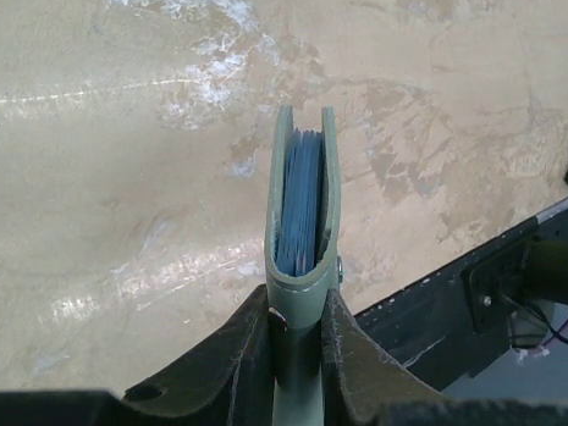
<question>camera to the credit cards near (302, 193) distance pls</question>
<answer>Roughly 5.1 inches.</answer>
<question>what is distance between the card holder near (302, 285) and the credit cards near (302, 193)</question>
<answer>Roughly 1.1 inches.</answer>
<question>The card holder near (302, 285) closer than the spot at pixel (529, 98)? Yes or no?</question>
<answer>Yes.</answer>
<question>Distance of the spot at pixel (386, 55) relative to the spot at pixel (177, 217)?</question>
<answer>Roughly 8.1 inches.</answer>
<question>Distance of the spot at pixel (93, 226) from the lens?</question>
<answer>Roughly 11.0 inches.</answer>
<question>Work out whether the spot at pixel (468, 186) or the spot at pixel (177, 217) is the more distant one.</question>
<answer>The spot at pixel (468, 186).</answer>
<question>Could you estimate how far the spot at pixel (37, 136) is from the camera?</question>
<answer>Roughly 10.3 inches.</answer>
